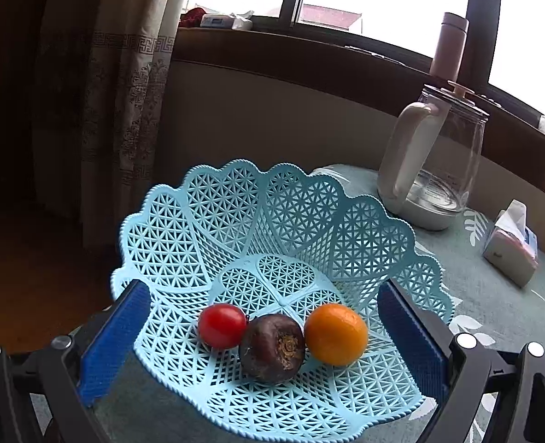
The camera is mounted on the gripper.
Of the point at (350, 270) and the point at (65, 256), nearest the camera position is the point at (350, 270).
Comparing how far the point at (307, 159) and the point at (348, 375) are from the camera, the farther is the point at (307, 159).
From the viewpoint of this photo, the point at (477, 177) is 49.0 centimetres away.
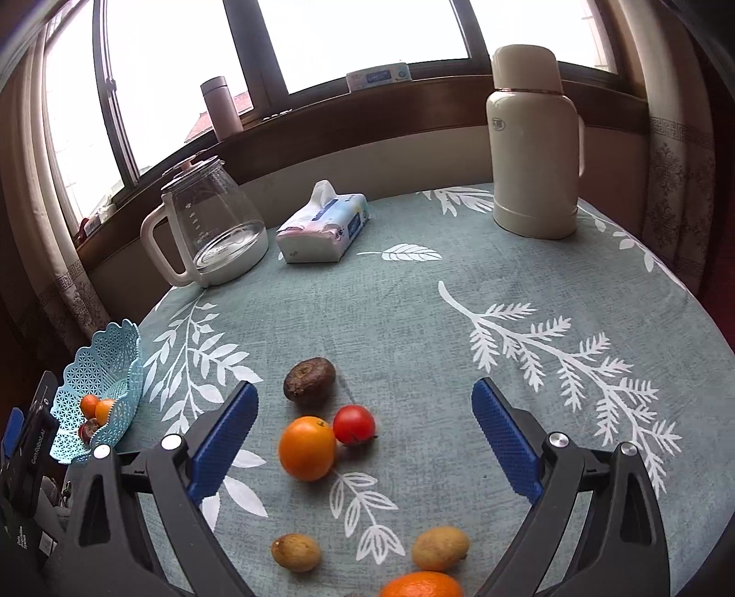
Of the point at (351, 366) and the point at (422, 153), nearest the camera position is the point at (351, 366).
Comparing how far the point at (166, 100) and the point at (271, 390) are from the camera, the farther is the point at (166, 100).
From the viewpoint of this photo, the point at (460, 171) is 52.7 centimetres away.
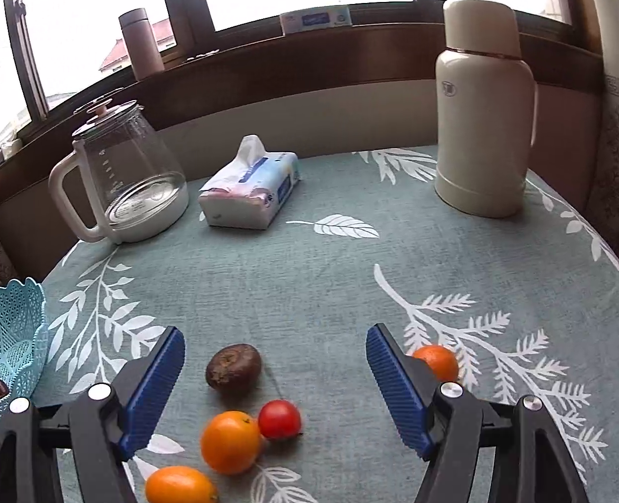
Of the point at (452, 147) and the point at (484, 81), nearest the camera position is the point at (484, 81).
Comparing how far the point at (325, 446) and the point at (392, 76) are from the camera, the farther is the point at (392, 76).
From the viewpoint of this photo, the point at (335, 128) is 54.8 centimetres away.
